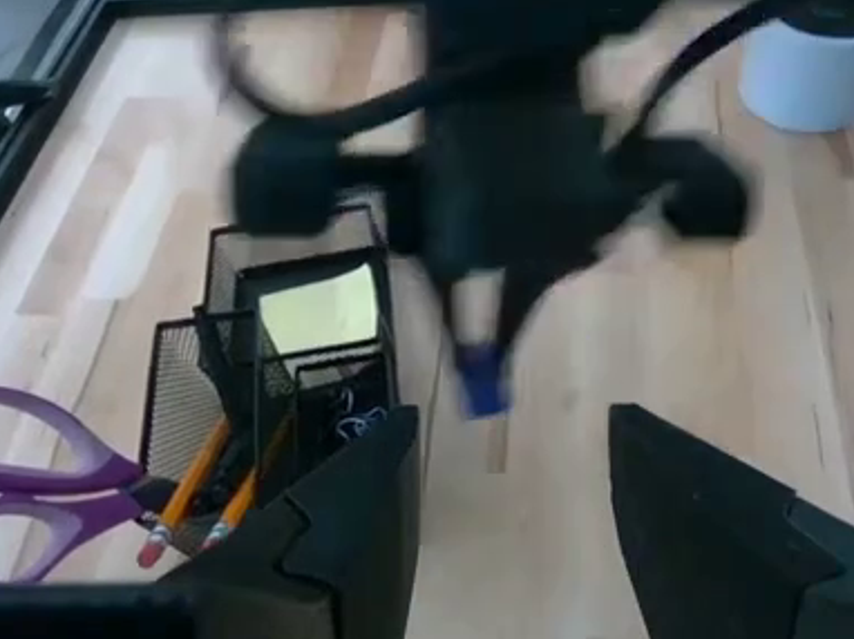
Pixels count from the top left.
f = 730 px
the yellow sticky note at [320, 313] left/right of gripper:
left
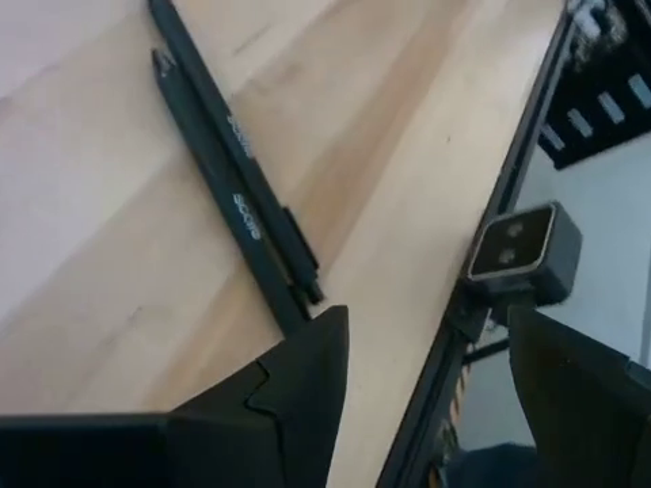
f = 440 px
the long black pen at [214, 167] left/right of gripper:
left
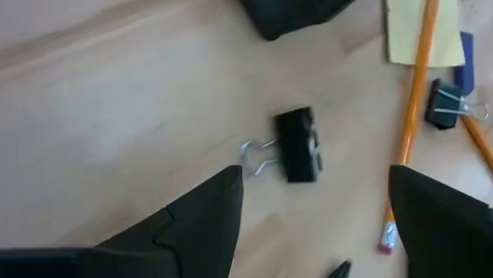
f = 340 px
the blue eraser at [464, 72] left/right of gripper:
right
